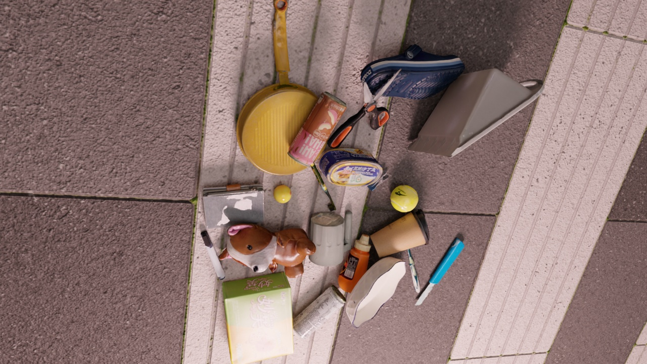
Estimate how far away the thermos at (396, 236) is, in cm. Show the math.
Opposite edges: (372, 242), (427, 225)
Real size across the view ≈ 14.4 cm
Size in pixels = √((427 - 372)² + (242 - 225)²) = 58 px
Focal length ≈ 460 px
Distance = focal length · real size / size in pixels = 460 · 14.4 / 58 = 114.2 cm
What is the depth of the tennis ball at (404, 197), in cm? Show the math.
Opposite edges: (390, 198), (418, 198)
Real size across the view ≈ 6.9 cm
Size in pixels = 418 - 390 = 28 px
Distance = focal length · real size / size in pixels = 460 · 6.9 / 28 = 113.4 cm
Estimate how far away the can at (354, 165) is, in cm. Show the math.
Opposite edges: (317, 167), (382, 167)
Real size across the view ≈ 14.3 cm
Size in pixels = 382 - 317 = 65 px
Distance = focal length · real size / size in pixels = 460 · 14.3 / 65 = 101.2 cm
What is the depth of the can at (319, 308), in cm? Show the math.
Opposite edges: (294, 333), (340, 292)
Real size across the view ≈ 15.7 cm
Size in pixels = √((340 - 294)² + (333 - 292)²) = 62 px
Distance = focal length · real size / size in pixels = 460 · 15.7 / 62 = 116.5 cm
